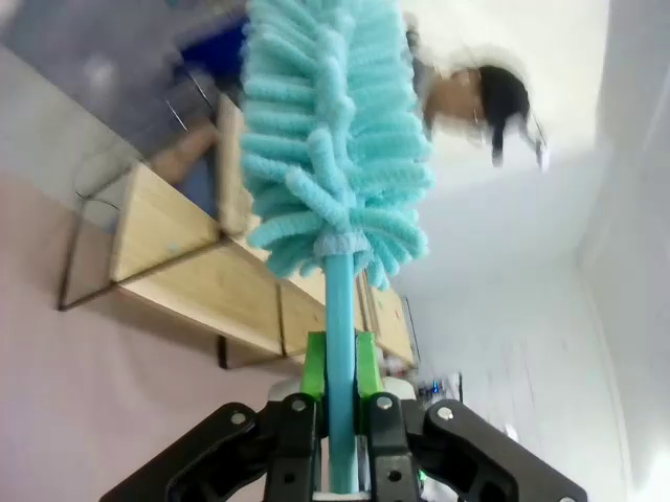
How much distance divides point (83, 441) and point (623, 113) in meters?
2.556

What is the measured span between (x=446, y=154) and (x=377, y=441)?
83.92 inches

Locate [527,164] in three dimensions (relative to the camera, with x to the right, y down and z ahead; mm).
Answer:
(1166, -558, 2057)

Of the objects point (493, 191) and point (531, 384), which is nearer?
point (493, 191)

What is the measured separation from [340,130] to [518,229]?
2.922 m

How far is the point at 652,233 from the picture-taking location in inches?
65.75

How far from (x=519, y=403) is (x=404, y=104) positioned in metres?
3.552

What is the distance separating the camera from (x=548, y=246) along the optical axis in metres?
2.901

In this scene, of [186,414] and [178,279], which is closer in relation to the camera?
[178,279]

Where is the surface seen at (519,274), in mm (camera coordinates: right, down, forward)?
(1791, 173, 3383)

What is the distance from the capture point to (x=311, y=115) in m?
0.120

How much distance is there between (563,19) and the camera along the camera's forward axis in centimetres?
136.2

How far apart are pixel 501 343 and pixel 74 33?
12.530 feet

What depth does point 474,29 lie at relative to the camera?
1.514m

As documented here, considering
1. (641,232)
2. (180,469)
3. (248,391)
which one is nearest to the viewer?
(180,469)

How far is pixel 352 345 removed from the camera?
0.123 meters

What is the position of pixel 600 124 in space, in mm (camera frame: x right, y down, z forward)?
(1657, -823, 1859)

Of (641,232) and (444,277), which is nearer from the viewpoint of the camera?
(641,232)

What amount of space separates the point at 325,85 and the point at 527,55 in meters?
2.023

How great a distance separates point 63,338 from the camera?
0.454m

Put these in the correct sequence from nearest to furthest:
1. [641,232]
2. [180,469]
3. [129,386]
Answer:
[180,469] < [129,386] < [641,232]

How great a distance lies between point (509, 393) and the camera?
119.44 inches

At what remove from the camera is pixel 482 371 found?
3.226 meters
